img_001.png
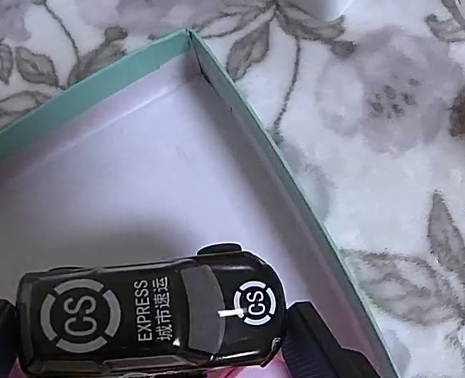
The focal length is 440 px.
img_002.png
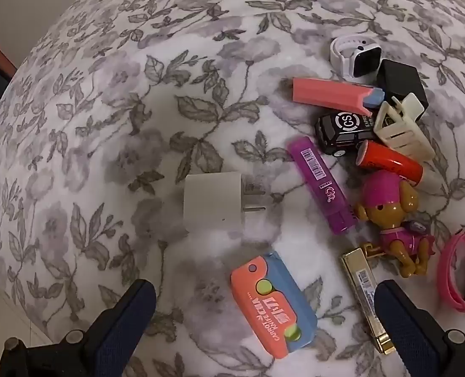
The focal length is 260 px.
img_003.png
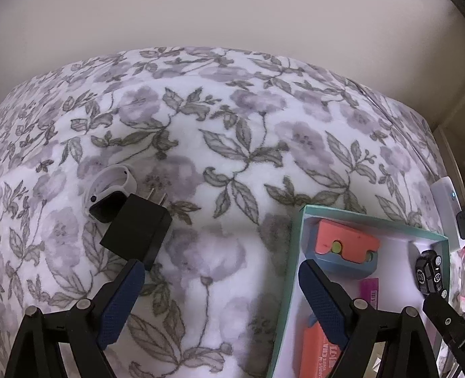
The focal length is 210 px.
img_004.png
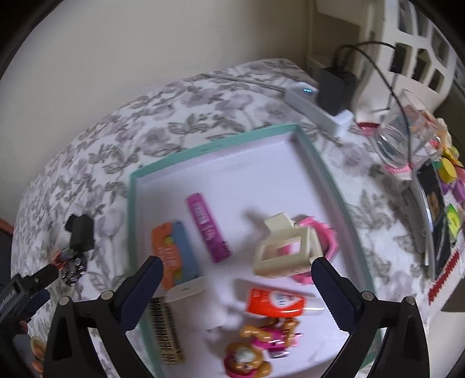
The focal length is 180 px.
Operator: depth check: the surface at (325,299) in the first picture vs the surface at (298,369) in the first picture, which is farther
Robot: surface at (325,299) in the first picture
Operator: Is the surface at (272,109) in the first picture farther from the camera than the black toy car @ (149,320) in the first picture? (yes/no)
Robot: yes
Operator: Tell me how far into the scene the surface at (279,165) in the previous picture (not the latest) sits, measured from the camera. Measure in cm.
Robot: 20.2
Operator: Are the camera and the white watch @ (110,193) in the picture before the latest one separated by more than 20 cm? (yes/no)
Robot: no
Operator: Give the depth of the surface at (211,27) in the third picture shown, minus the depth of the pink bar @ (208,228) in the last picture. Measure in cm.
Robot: 11.4
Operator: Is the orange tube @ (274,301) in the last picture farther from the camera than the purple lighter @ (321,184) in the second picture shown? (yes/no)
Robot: no
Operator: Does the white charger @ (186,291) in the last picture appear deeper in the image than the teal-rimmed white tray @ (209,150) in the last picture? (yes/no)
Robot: no
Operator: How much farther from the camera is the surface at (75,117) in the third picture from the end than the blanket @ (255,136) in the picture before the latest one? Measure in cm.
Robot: 6.8
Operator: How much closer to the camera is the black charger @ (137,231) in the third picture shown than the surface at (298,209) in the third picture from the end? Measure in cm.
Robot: 5.0
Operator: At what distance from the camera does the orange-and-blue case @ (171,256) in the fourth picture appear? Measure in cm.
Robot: 16.3
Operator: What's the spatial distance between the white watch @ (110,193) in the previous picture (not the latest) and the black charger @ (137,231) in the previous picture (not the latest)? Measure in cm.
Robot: 4.2
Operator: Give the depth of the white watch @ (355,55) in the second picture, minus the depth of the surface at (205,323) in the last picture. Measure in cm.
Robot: 6.4
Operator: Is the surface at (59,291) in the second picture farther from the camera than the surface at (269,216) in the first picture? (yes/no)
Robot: yes
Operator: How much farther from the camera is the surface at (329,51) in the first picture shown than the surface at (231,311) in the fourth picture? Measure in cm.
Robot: 3.5
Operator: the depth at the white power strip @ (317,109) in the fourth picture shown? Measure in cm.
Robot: 21.6
